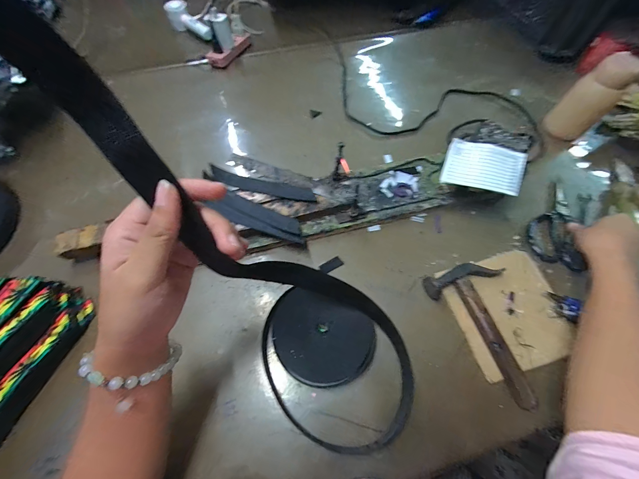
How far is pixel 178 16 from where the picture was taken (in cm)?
70.7

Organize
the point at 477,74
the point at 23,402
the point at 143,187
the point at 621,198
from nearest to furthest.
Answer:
the point at 143,187
the point at 23,402
the point at 621,198
the point at 477,74

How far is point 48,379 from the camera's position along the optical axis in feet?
1.11

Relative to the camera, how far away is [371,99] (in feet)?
1.95

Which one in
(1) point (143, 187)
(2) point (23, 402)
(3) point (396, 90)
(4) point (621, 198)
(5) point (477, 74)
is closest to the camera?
(1) point (143, 187)

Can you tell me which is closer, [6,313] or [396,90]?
[6,313]

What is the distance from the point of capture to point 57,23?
778 mm

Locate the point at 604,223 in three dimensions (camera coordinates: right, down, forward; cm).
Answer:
(38.6, -2.1, 36.3)

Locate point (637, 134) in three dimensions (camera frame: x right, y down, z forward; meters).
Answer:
(0.615, -0.202, 0.518)

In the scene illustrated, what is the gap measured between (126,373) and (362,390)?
0.26 m

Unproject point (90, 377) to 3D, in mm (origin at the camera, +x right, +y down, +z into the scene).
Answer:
(-158, 96, 186)

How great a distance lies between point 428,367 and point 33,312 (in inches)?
20.02

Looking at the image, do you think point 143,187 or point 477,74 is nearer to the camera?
point 143,187

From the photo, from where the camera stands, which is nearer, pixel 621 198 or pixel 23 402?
pixel 23 402

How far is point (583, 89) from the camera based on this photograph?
19.52 inches

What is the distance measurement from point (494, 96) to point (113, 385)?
2.597 ft

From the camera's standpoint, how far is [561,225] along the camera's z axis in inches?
17.73

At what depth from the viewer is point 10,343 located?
32.0cm

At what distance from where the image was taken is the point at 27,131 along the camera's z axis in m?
0.56

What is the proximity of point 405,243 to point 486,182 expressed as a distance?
14.3 centimetres

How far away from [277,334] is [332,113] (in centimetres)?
46.4

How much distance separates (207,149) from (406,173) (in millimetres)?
383

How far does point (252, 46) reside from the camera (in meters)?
0.70
